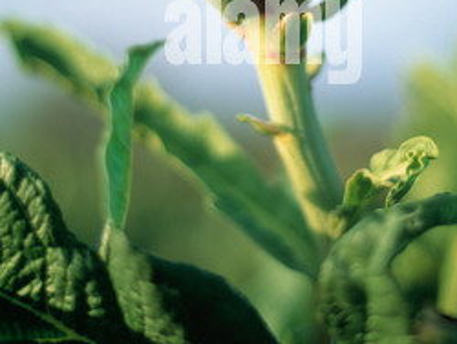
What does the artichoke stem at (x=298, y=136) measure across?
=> My estimate is 1.8 cm.
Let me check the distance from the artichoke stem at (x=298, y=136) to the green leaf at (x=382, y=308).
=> Around 10.9 cm.
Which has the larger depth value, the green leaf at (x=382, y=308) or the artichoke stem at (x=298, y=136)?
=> The more distant is the artichoke stem.
